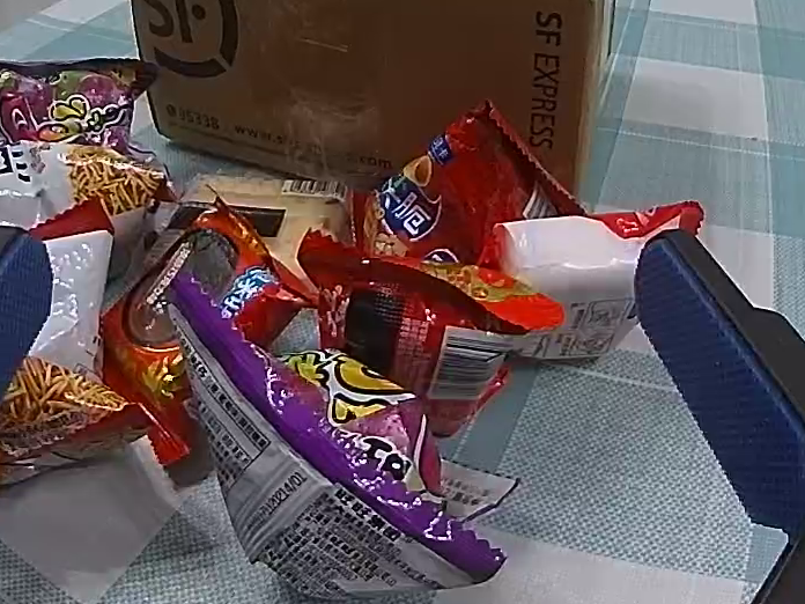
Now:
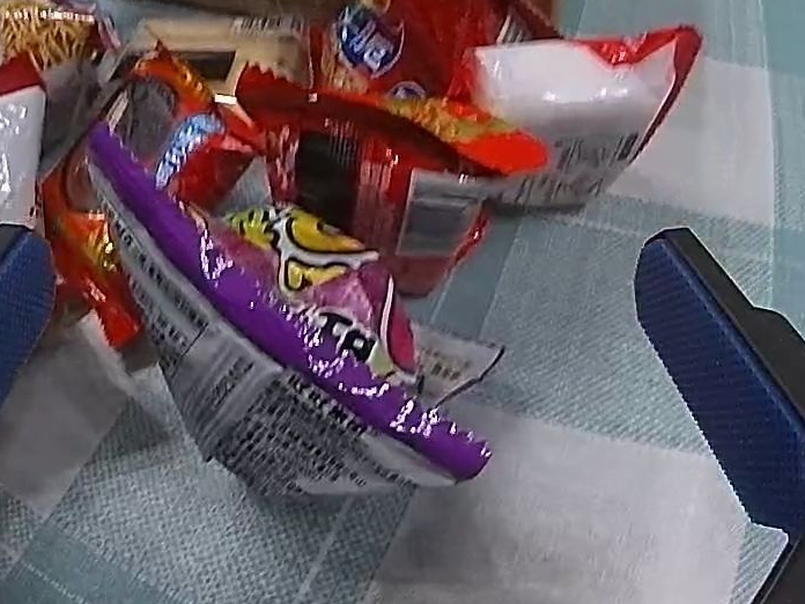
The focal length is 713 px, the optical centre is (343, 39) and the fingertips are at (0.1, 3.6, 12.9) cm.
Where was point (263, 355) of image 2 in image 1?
[315, 471]
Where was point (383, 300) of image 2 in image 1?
[417, 432]
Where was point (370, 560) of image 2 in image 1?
out of view
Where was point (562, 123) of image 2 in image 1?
[578, 288]
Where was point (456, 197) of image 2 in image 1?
[482, 349]
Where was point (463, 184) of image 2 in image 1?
[489, 339]
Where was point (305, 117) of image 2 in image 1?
[356, 278]
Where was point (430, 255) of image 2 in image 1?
[457, 399]
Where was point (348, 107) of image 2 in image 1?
[394, 270]
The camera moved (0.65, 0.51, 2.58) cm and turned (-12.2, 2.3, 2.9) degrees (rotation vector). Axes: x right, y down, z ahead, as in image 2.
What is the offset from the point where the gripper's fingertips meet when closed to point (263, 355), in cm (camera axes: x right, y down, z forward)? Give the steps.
Same point in image 1: (315, 471)
Lens distortion: too large to triangulate
Depth by eye ≈ 10.6 cm
Right of the camera ≈ -1.3 cm
Down from the camera ≈ 5.1 cm
Offset = (right, down, depth) - fingertips = (-1.3, 5.1, 10.6) - (0.1, 3.6, 12.9) = (-1.4, 1.5, -2.3) cm
Would closing now pinch that exact spot? maybe
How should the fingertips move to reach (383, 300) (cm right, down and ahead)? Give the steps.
Same point in image 1: (417, 432)
Lens distortion: too large to triangulate
Depth by eye ≈ 12.1 cm
Right of the camera ≈ 0.7 cm
Down from the camera ≈ 4.6 cm
Offset = (right, down, depth) - fingertips = (0.7, 4.6, 12.1) - (0.1, 3.6, 12.9) = (0.6, 1.0, -0.8) cm
Would closing now pinch that exact spot? yes
